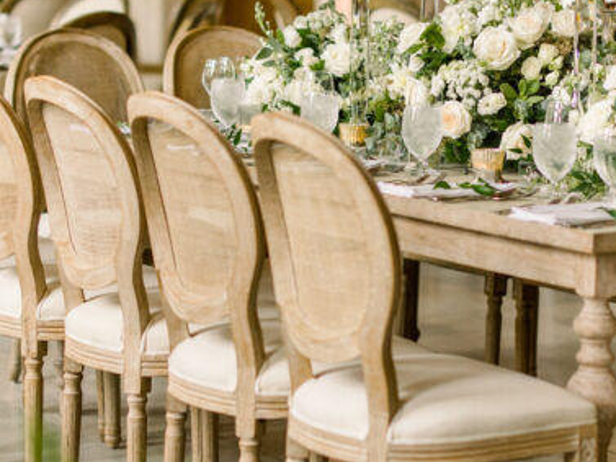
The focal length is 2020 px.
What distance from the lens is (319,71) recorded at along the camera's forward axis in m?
4.59

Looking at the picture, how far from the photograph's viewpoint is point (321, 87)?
15.0ft

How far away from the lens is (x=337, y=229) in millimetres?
3441

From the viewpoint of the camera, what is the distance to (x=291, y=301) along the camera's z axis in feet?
11.8

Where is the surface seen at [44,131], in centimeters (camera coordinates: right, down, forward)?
(-55, -21, 424)

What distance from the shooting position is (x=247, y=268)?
3.67 meters

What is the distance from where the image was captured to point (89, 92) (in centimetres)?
573

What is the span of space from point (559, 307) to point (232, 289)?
3.40 meters

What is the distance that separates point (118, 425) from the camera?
5.04m

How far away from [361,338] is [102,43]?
7.94 ft

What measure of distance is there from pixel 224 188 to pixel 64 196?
2.02ft

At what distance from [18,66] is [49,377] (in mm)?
903

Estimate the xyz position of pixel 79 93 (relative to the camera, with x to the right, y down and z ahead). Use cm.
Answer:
(-44, -27, 394)

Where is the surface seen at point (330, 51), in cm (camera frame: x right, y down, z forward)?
(5, -41, 455)

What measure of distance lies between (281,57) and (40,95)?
77 cm

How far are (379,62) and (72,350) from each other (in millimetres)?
980

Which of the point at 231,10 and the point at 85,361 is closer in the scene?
the point at 85,361

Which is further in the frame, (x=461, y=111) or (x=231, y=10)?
(x=231, y=10)

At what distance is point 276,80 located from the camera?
15.1 ft

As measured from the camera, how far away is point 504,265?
3.67m
